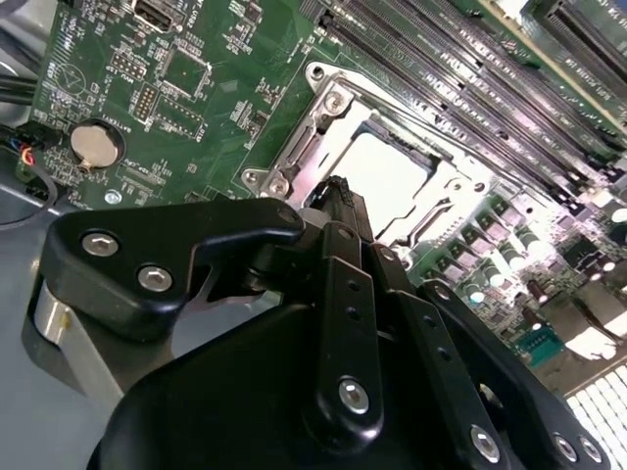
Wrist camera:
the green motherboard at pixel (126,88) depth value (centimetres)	16.5
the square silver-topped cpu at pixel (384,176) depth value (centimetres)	17.7
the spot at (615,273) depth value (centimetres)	21.2
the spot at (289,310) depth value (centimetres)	8.8
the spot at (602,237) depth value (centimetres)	20.6
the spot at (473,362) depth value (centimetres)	10.2
